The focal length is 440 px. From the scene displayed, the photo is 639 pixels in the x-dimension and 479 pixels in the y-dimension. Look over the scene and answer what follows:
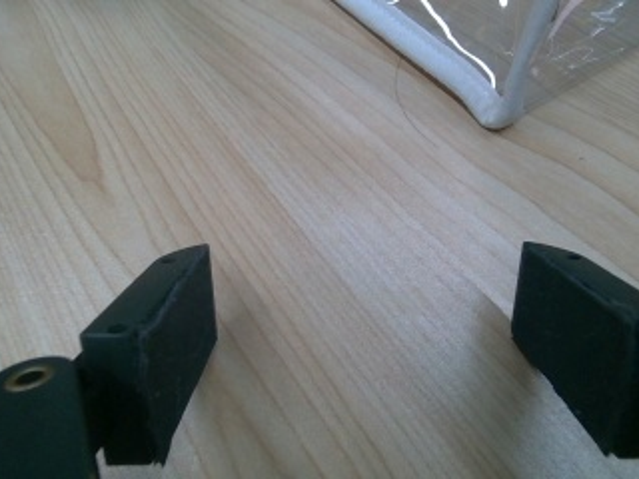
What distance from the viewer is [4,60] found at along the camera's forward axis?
15.5 centimetres

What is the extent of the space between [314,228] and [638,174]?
9.7 centimetres

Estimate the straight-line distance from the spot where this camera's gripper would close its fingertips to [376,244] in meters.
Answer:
0.007

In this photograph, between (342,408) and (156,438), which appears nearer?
(156,438)

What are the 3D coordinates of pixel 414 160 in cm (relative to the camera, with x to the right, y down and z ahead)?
(2.8, -2.4, 12.9)

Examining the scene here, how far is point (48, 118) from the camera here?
14.1 cm

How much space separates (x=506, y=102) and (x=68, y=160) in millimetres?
132

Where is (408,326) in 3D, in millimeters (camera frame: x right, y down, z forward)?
(22, 21, 104)

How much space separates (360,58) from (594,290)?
11.5 cm

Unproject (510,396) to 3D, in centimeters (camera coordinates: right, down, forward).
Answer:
(4.3, 3.5, 9.6)

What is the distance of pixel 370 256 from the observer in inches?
4.48

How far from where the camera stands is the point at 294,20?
16.4cm

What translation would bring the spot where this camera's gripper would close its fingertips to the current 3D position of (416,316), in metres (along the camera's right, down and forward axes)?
(0.012, 0.012, -0.007)

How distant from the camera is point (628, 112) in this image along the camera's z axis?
138mm

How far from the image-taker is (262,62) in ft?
0.500

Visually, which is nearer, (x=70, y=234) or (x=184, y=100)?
(x=70, y=234)

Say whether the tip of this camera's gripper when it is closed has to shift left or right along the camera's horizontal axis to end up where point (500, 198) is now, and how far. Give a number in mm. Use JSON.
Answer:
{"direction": "right", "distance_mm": 40}

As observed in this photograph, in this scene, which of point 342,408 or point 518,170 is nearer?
point 342,408

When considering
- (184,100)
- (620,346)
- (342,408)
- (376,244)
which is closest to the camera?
(620,346)

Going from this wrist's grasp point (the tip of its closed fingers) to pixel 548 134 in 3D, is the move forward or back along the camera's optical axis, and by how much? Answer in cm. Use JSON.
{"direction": "forward", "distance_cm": 2.2}

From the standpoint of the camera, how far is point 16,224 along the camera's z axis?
4.76 inches

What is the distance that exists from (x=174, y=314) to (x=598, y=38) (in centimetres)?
17.5

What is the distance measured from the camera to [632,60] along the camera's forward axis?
15.0 cm

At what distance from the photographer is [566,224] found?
118mm

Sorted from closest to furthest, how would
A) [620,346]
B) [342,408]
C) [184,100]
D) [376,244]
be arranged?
[620,346]
[342,408]
[376,244]
[184,100]
